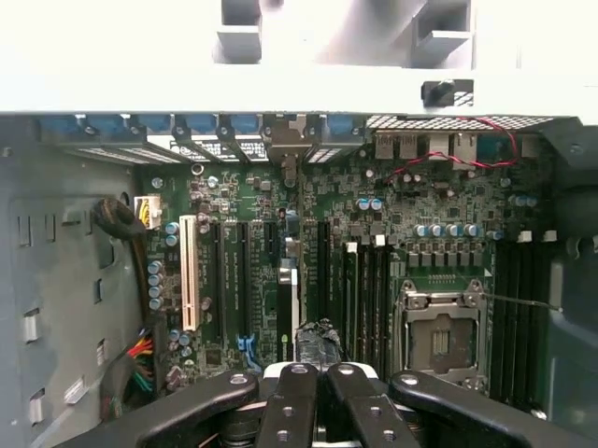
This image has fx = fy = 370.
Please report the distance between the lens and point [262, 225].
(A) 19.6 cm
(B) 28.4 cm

(B) 28.4 cm

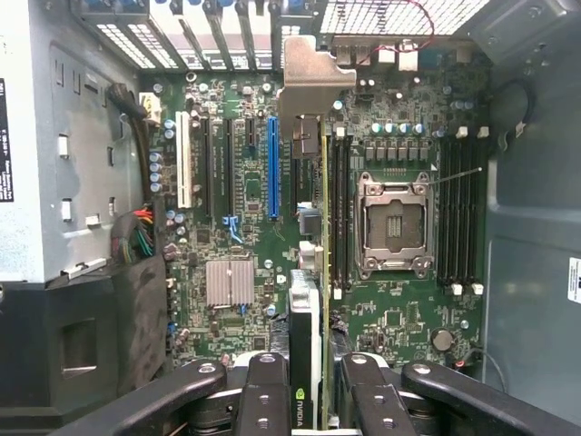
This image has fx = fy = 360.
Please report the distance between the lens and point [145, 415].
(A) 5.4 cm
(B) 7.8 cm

(B) 7.8 cm

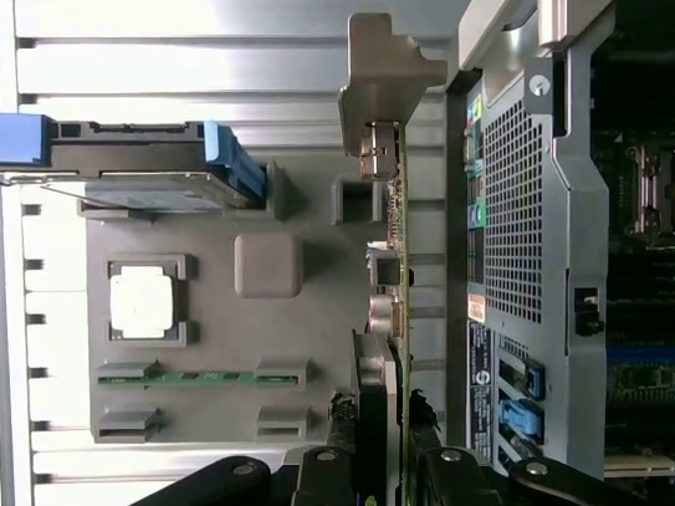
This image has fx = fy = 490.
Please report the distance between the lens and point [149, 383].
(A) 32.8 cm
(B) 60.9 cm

(A) 32.8 cm

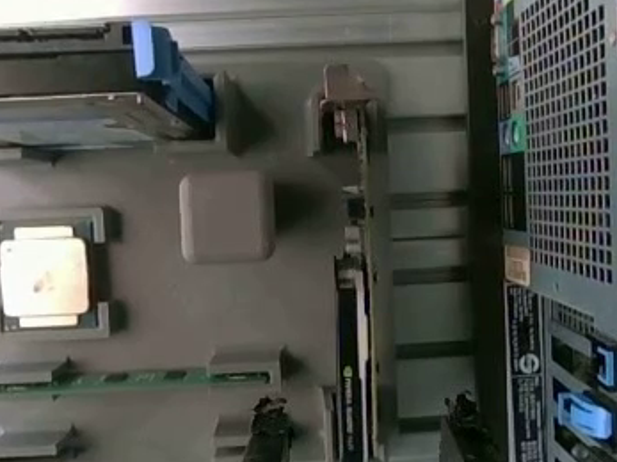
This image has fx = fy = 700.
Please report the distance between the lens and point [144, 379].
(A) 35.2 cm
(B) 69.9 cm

(A) 35.2 cm

